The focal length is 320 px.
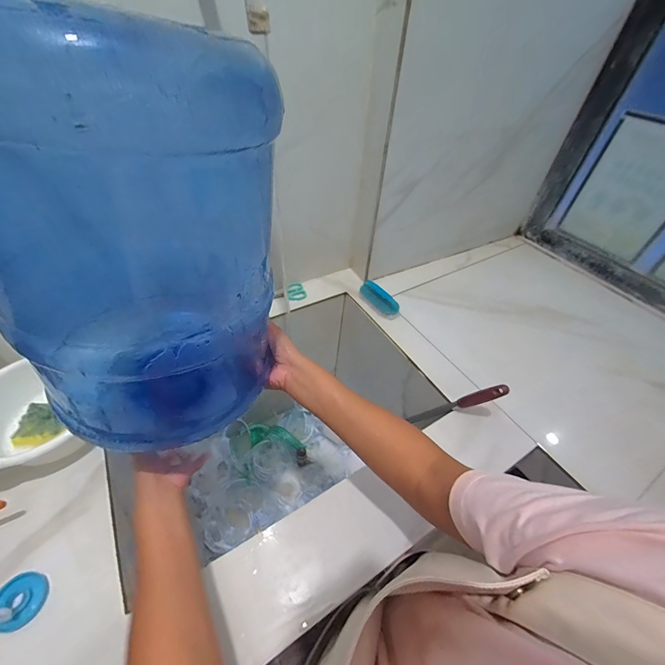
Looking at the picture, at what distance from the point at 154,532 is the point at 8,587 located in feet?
0.784

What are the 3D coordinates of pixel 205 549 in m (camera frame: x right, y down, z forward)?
(-0.308, 0.524, 0.772)

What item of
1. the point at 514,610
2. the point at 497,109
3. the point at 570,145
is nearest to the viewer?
the point at 514,610

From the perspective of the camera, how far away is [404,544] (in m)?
0.466

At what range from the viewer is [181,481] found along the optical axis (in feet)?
1.360

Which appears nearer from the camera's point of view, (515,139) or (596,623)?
(596,623)

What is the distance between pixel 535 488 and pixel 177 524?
1.216 ft

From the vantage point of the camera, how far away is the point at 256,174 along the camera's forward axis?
0.984ft

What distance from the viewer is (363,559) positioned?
1.500ft

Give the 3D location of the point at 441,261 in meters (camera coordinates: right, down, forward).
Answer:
(0.349, -0.229, 1.027)

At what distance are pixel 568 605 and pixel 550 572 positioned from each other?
23 millimetres

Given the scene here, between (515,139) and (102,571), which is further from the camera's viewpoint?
(515,139)

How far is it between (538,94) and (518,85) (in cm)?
5.1

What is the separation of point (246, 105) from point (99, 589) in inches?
23.34

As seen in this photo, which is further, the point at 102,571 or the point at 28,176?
the point at 102,571

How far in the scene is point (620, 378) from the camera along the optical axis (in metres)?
0.767

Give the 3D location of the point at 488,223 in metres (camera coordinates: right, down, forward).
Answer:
(0.484, -0.339, 0.994)

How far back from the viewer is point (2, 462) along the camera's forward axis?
0.434 meters

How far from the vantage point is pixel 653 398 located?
74.0cm

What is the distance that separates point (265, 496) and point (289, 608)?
463mm

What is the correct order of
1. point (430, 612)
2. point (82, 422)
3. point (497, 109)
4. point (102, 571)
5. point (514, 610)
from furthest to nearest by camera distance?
point (497, 109) → point (102, 571) → point (82, 422) → point (430, 612) → point (514, 610)

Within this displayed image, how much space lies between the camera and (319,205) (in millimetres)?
806

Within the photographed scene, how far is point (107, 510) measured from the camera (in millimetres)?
479
